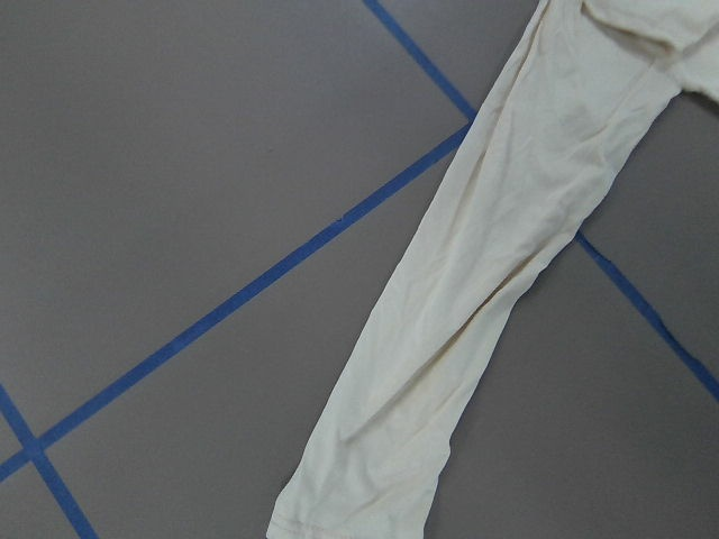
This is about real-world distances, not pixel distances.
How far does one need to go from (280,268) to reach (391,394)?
0.120 m

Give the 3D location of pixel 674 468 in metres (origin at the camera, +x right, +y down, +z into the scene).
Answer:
(0.216, 0.135, 0.357)

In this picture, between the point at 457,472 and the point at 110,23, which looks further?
the point at 110,23

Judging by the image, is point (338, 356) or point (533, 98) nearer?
point (338, 356)

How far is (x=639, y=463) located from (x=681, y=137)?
0.814 feet

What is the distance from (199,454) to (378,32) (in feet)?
1.139

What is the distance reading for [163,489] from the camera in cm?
35.1

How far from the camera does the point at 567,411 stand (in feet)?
1.194

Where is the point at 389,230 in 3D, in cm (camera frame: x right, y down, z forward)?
(2.2, -3.1, 38.8)

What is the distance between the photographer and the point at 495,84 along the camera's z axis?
1.342ft

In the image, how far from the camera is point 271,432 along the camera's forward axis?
1.178 feet

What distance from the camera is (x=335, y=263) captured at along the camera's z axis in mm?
383

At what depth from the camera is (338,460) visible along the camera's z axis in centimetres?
34.7

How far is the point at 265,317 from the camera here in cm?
37.5

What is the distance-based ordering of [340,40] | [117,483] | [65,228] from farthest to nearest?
[340,40]
[65,228]
[117,483]

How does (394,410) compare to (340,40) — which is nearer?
(394,410)

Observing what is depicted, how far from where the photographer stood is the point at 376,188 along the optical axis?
1.295ft

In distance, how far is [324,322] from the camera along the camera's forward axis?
374 mm

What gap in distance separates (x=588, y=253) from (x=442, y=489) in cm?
19.9

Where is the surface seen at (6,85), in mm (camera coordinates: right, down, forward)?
(-278, -147, 408)

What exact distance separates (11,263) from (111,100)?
0.144 m

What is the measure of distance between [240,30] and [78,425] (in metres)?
0.321

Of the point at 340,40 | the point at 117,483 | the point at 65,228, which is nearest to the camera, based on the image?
the point at 117,483
